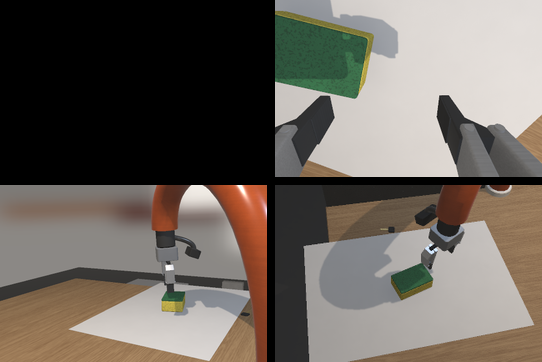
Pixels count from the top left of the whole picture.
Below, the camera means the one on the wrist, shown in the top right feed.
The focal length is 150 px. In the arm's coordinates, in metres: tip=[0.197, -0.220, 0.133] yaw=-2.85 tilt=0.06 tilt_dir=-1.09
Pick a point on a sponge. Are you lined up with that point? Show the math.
Sponge: at (310, 53)
Where the gripper would land: (391, 68)
Offset right in the picture ≈ -0.072 m
Offset up in the picture ≈ 0.029 m
Picture right, in the arm's axes = (cos(yaw), sin(yaw)) = (cos(-2.85), sin(-2.85)) = (-0.958, -0.287)
Picture up, in the arm's axes = (-sin(yaw), cos(yaw)) = (0.287, -0.958)
Move = offset right × picture right + offset up × picture up = -0.072 × (-0.958, -0.287) + 0.029 × (0.287, -0.958) = (0.077, -0.007) m
New position = tip + move = (0.197, -0.220) + (0.077, -0.007) = (0.274, -0.227) m
Distance to move = √(0.077² + (-0.007)²) = 0.077 m
Lined up (within 0.02 m)? 0.077 ≥ 0.02, so no
